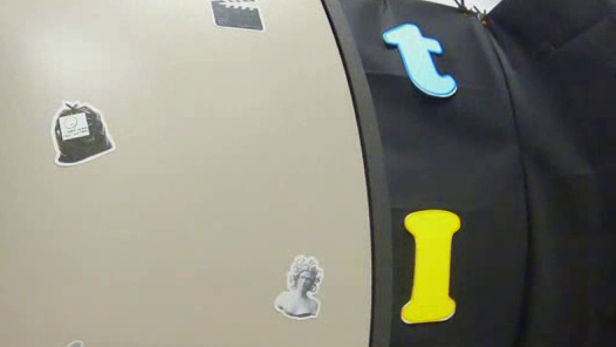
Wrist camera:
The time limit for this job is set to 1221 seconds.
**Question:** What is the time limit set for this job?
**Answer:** The time limit for this job is 1221 seconds.

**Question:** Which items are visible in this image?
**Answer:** Two coloured letters, several stickers, a beige surface, black material

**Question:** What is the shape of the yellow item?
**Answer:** It is shaped like a capital letter I, with a straight stem and wider ends.

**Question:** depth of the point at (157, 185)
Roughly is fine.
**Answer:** 26 cm from the camera.

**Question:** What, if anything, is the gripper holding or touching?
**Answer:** Nothing visible

